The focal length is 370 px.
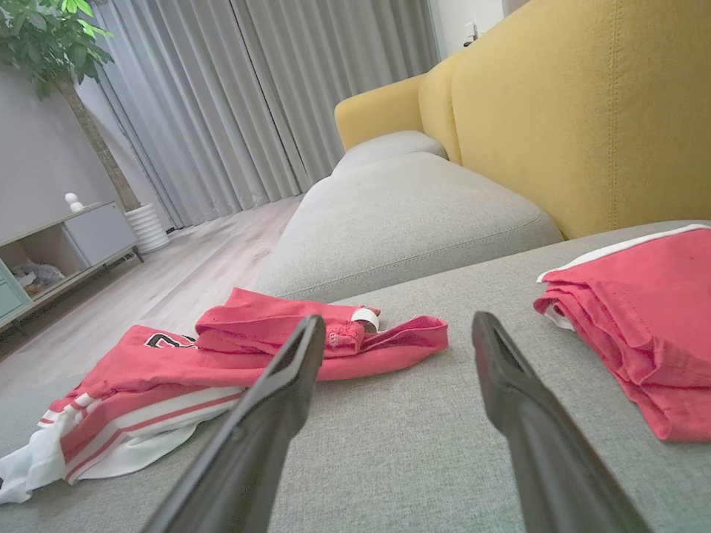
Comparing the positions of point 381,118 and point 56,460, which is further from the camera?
point 381,118

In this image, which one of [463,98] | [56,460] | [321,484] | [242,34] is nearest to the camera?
[321,484]

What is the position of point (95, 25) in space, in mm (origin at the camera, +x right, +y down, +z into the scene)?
(-1950, -1810, 2980)

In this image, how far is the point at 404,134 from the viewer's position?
239.2 cm

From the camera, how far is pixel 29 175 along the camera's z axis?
8.577 feet

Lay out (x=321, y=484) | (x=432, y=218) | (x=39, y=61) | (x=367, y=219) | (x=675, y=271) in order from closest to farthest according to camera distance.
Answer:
(x=321, y=484), (x=675, y=271), (x=432, y=218), (x=367, y=219), (x=39, y=61)

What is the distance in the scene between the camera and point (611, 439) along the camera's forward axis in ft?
0.53

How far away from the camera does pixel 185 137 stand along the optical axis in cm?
366.2

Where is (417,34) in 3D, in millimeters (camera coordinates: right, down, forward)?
(537, -1993, 3221)

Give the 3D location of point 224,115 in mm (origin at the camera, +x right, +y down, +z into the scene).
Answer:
(-1185, -1373, 3573)

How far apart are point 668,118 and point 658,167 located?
0.06 m

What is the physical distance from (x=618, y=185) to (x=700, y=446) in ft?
1.43

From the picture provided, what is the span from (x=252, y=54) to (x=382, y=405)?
3.79 metres

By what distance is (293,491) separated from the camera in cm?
19.3

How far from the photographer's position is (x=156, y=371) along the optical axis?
10.35 inches

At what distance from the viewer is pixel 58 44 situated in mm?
2684

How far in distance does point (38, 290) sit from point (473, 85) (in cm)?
257.5

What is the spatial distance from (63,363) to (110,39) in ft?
10.19

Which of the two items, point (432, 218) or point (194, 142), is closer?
point (432, 218)

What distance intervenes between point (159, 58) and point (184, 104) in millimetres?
389

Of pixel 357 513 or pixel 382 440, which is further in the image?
pixel 382 440

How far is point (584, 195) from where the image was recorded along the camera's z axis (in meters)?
0.53

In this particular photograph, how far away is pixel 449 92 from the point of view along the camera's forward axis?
1.47 metres
